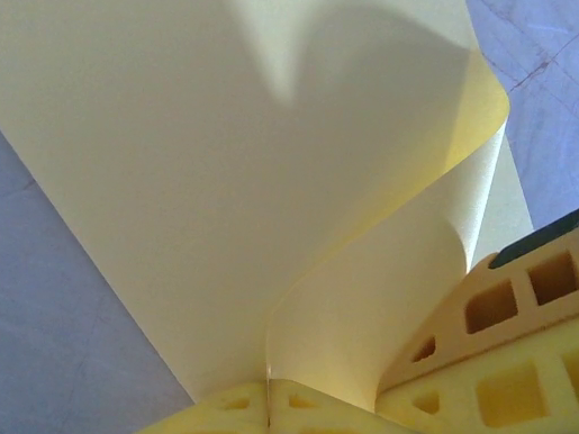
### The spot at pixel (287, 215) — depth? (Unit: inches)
~3.5 inches

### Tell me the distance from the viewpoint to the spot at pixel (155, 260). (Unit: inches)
~3.1 inches

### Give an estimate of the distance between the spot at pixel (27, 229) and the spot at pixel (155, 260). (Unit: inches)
~0.9 inches

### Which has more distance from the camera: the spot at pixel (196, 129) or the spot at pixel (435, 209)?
The spot at pixel (435, 209)

